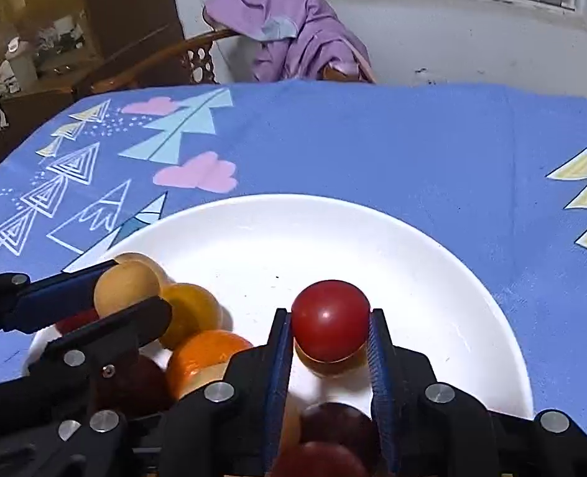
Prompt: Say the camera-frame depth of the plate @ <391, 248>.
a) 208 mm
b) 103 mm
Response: a

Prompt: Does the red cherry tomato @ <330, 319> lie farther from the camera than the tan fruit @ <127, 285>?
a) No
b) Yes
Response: a

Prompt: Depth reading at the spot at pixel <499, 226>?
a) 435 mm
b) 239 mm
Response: b

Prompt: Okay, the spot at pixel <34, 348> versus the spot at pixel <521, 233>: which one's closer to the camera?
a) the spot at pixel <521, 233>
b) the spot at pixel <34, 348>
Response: b

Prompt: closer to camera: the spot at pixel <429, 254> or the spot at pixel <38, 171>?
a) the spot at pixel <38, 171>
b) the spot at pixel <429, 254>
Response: b

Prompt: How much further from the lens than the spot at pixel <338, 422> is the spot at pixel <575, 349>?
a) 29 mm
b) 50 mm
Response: b

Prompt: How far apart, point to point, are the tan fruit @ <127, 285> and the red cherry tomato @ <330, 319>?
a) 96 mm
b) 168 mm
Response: a

